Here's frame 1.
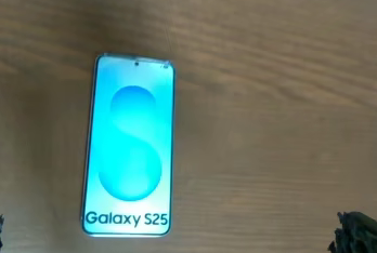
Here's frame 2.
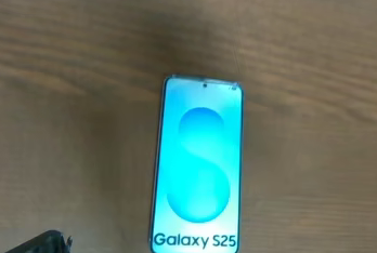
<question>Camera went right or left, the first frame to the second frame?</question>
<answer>left</answer>
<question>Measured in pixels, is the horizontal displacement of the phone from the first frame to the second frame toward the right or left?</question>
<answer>right</answer>
